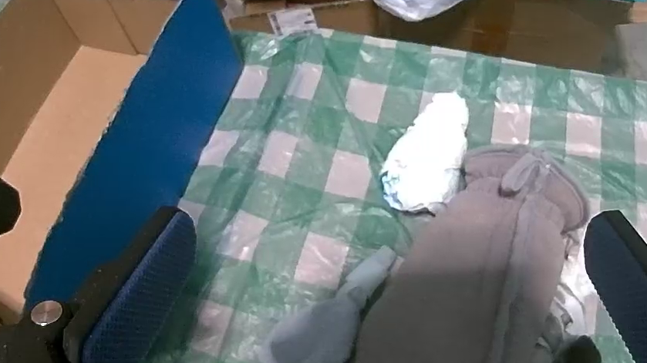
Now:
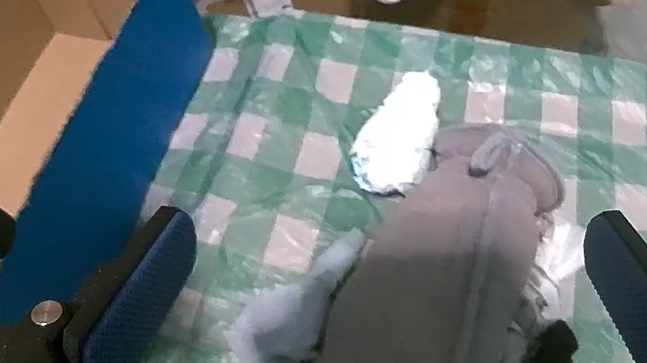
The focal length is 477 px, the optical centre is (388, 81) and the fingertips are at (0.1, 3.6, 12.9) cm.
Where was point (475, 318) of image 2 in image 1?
[505, 335]
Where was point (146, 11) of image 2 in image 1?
[177, 28]
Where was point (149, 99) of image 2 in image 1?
[179, 116]
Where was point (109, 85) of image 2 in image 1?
[140, 102]
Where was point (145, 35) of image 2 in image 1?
[175, 52]
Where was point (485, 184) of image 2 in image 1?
[514, 204]
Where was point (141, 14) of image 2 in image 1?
[172, 31]
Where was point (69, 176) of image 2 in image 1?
[101, 192]
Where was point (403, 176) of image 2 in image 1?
[433, 196]
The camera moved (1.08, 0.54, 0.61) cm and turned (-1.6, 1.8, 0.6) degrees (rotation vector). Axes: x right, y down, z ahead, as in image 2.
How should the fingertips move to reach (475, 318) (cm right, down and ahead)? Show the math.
In image 1: (505, 335)
Lens distortion: too large to triangulate
Estimated depth ≈ 20.8 cm
Right of the camera ≈ 4.2 cm
Down from the camera ≈ 11.5 cm
From the fingertips = (right, down, depth) - fingertips = (4.2, 11.5, 20.8) - (0.1, 3.6, 12.9) = (4.1, 7.9, 7.9) cm
Between the fingers? no
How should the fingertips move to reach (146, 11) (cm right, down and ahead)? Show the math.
In image 1: (177, 28)
Lens distortion: too large to triangulate
Estimated depth ≈ 29.6 cm
Right of the camera ≈ -16.7 cm
Down from the camera ≈ -4.9 cm
From the fingertips = (right, down, depth) - fingertips = (-16.7, -4.9, 29.6) - (0.1, 3.6, 12.9) = (-16.8, -8.5, 16.7) cm
Between the fingers? no
